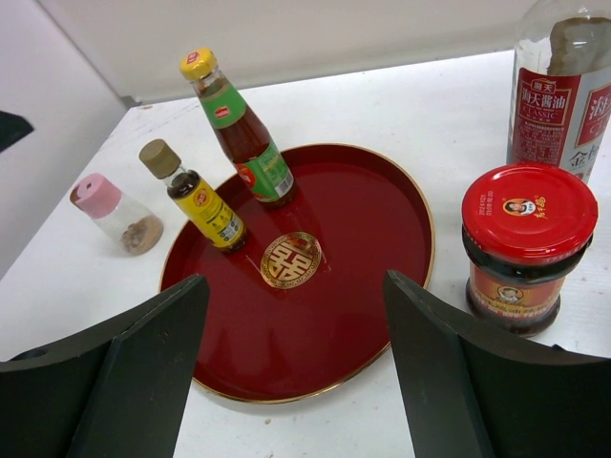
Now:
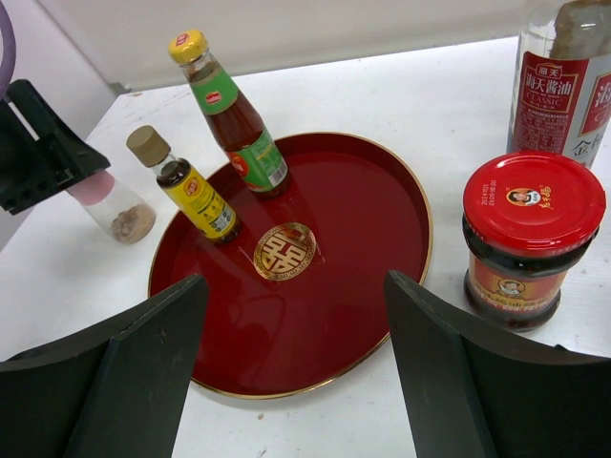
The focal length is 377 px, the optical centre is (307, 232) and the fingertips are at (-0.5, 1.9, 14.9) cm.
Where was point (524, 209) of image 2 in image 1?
[520, 219]
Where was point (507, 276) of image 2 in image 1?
[506, 283]
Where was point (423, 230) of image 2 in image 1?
[426, 239]
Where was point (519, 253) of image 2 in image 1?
[516, 261]
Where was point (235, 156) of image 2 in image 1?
[243, 167]
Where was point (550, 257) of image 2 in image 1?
[545, 264]
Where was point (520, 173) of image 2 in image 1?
[516, 184]
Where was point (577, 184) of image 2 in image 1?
[570, 195]
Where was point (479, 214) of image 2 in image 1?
[477, 223]
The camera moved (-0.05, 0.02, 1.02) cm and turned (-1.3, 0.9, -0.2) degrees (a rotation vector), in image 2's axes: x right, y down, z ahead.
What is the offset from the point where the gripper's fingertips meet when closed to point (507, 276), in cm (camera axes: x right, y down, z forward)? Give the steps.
Match in image 1: (506, 283)
Lens distortion: small
Without the rotation = (506, 283) rotated by (1.3, -0.9, 0.2) degrees = (498, 275)
Parallax in x = 498 - 507 = -9 px, too small to triangulate
Estimated depth ~ 21.5 cm
Right of the camera = (x - centre x) * depth / focal length = (507 - 307) * 21.5 / 377 = 11.4 cm
Down from the camera = (y - centre y) * depth / focal length = (276 - 232) * 21.5 / 377 = 2.5 cm
Offset = (right, down, depth) - fingertips = (11.4, 2.5, 21.5) - (-0.5, 1.9, 14.9) = (11.9, 0.6, 6.6) cm
Is that point where the fingertips would close? no
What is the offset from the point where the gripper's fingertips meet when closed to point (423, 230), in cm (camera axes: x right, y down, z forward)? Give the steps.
Match in image 1: (426, 239)
Lens distortion: small
Without the rotation = (426, 239) rotated by (1.3, -0.9, 0.2) degrees = (419, 231)
Parallax in x = 419 - 423 = -4 px, too small to triangulate
Estimated depth ~ 34.5 cm
Right of the camera = (x - centre x) * depth / focal length = (423 - 307) * 34.5 / 377 = 10.6 cm
Down from the camera = (y - centre y) * depth / focal length = (230 - 232) * 34.5 / 377 = -0.2 cm
Offset = (right, down, depth) - fingertips = (10.6, -0.2, 34.5) - (-0.5, 1.9, 14.9) = (11.1, -2.1, 19.6) cm
Is that point where the fingertips would close? no
